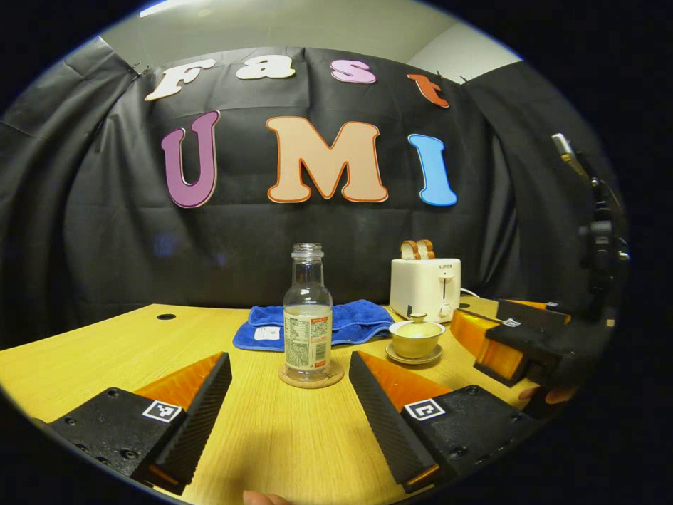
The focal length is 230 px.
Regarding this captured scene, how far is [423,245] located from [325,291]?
38.2 cm

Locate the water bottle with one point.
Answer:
(308, 320)

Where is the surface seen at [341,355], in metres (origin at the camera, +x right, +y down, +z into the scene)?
(0.017, 0.204, 0.366)

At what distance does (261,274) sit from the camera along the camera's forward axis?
615 mm

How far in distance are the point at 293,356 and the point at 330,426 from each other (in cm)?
11.9

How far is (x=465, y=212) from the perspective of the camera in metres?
0.732

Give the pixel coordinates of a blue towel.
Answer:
(355, 317)

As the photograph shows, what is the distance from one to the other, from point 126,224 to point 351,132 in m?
0.811

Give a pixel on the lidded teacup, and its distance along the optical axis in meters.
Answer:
(417,337), 0.314 meters

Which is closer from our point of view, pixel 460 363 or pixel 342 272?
pixel 460 363

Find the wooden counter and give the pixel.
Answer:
(118, 353)

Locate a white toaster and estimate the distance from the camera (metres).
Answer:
(425, 288), 0.454 metres

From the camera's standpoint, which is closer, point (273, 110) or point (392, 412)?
point (392, 412)

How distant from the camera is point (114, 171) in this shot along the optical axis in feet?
1.496

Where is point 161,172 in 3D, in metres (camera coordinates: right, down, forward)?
(-0.535, -0.304, 0.519)

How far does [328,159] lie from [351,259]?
0.335m

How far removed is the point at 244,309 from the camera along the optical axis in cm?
62.1

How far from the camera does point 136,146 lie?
0.479 m

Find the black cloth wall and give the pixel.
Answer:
(84, 232)

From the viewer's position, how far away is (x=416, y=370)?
0.977 feet

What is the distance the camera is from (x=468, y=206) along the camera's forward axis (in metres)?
0.732

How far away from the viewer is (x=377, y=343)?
0.416m
